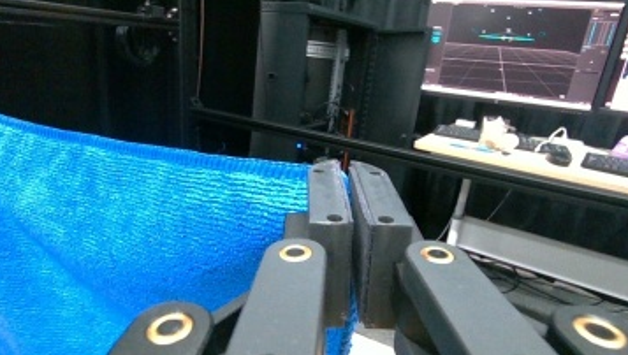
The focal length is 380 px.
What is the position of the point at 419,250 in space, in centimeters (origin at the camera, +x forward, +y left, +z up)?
(7.2, -2.0, -1.4)

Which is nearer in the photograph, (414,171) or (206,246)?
(206,246)

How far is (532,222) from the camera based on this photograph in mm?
1793

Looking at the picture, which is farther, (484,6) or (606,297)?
(606,297)

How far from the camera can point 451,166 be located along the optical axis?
1.02 m

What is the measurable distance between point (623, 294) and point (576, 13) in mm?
1005

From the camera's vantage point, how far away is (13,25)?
3.629 feet

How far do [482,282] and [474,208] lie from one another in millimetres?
1909

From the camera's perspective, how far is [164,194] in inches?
6.24

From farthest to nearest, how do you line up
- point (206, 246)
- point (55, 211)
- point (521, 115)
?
1. point (521, 115)
2. point (55, 211)
3. point (206, 246)

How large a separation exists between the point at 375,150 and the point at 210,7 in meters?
0.86

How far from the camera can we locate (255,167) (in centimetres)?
13.2

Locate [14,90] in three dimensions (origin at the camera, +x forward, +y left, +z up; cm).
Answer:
(114.6, 90.4, 26.4)

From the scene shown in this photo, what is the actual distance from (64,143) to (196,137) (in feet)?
4.68

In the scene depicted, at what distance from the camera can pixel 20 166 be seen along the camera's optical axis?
0.20 m

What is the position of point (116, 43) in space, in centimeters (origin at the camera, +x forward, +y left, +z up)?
(133.2, 68.9, 47.1)

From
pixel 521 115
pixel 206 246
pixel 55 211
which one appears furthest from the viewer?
pixel 521 115

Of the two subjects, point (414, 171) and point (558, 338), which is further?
point (414, 171)

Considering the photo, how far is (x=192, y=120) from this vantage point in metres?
1.52

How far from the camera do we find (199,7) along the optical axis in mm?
1417

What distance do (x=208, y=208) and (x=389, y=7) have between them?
2098mm

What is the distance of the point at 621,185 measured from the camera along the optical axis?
969mm

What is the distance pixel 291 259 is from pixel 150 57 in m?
1.55
